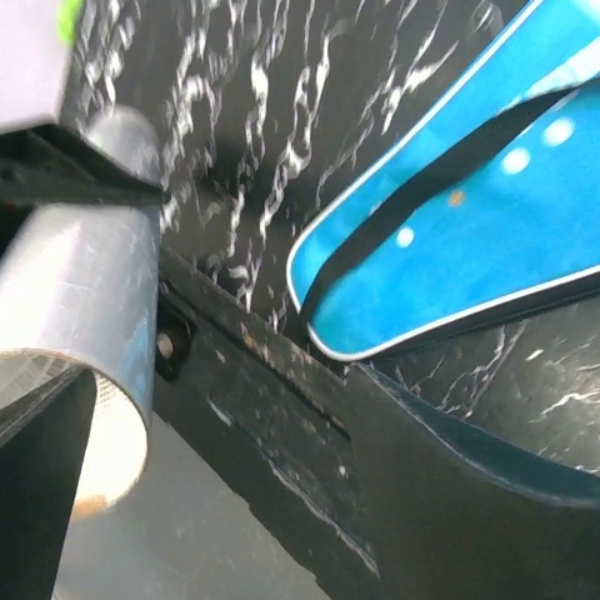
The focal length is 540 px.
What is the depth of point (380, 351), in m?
0.363
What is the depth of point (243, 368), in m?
0.481
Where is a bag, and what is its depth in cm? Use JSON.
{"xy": [514, 213], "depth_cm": 30.5}
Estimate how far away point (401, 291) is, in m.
0.352
